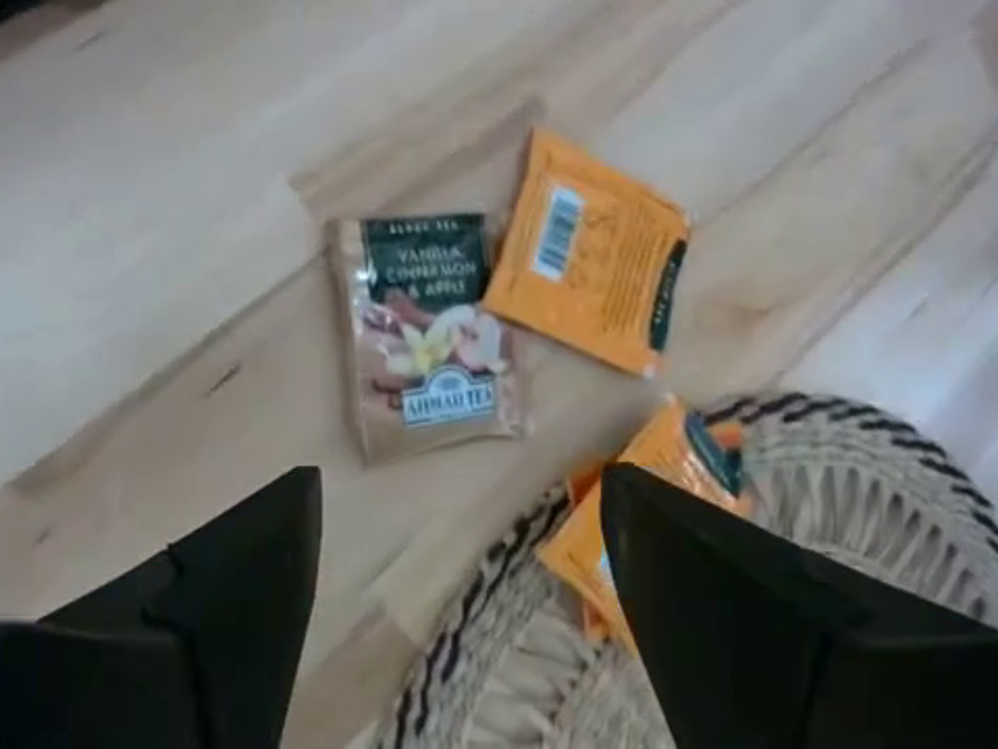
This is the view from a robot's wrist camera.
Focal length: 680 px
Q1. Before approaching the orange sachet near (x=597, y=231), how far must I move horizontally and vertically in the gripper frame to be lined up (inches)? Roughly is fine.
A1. It's 2in right and 1in up in the gripper's frame.

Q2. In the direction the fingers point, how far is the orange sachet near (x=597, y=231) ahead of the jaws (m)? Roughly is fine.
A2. About 0.14m along the axis.

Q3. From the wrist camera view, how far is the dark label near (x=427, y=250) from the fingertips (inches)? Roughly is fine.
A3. The dark label near (x=427, y=250) is 5in away.

